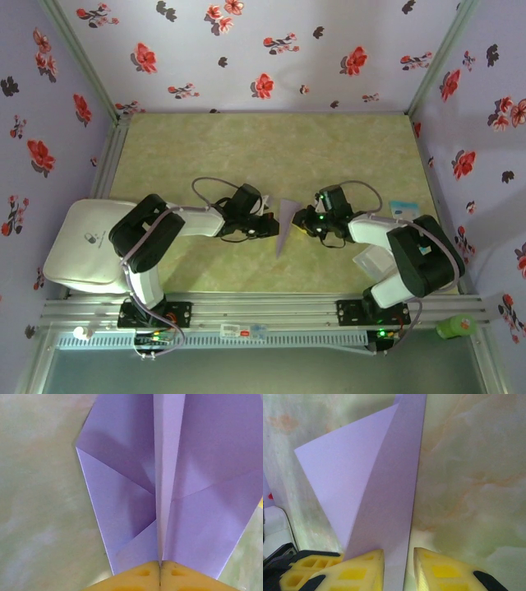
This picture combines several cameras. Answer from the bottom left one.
- Determine how far the end effector tips are from the paper plane near (x=205, y=443).
- roughly 4.9 cm
